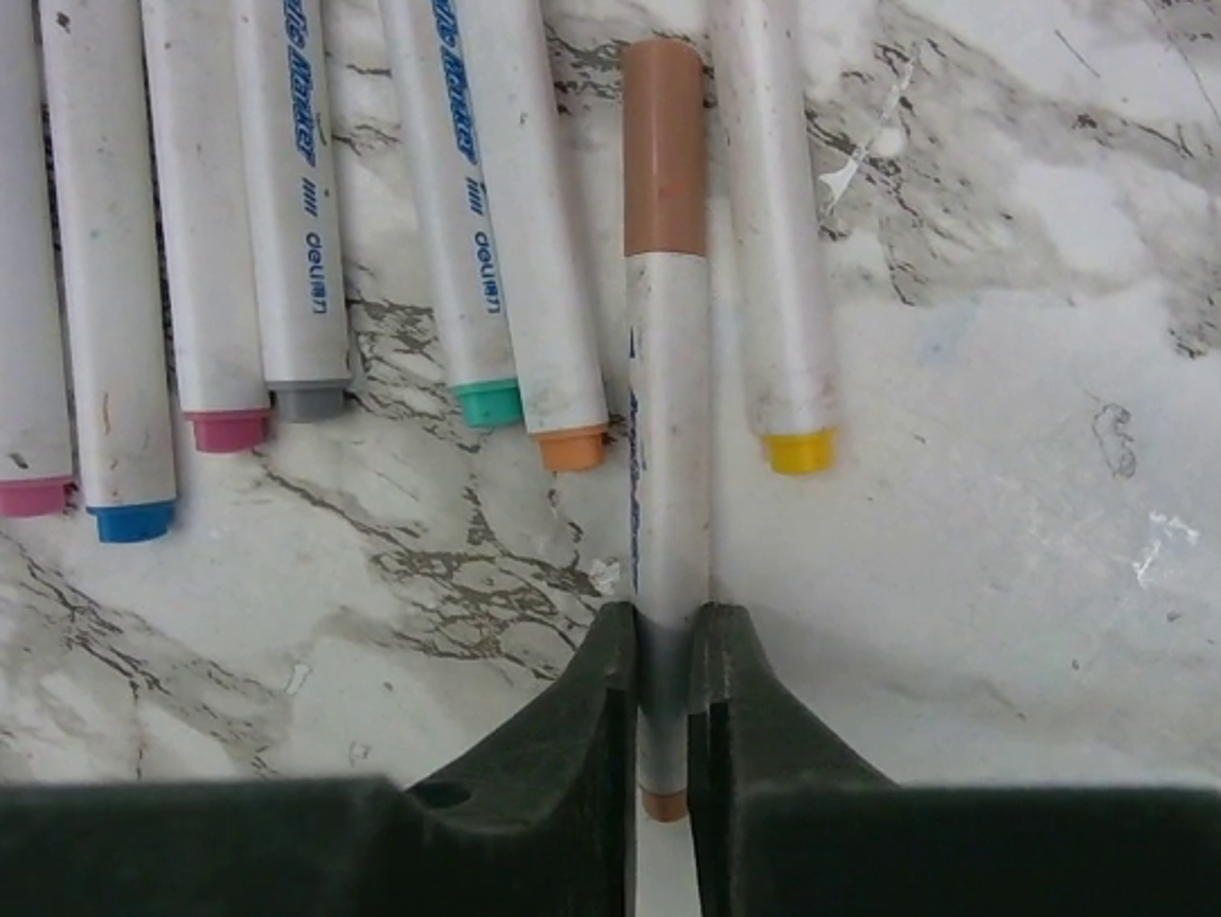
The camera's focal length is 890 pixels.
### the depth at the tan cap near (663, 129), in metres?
Around 0.128 m

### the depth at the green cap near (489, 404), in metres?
Around 0.138 m

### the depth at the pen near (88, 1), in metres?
Around 0.130 m

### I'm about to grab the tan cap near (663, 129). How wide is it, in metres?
Around 0.012 m

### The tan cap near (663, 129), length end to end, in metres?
Around 0.030 m

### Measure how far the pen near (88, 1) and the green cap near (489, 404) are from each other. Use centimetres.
Around 8.3 cm

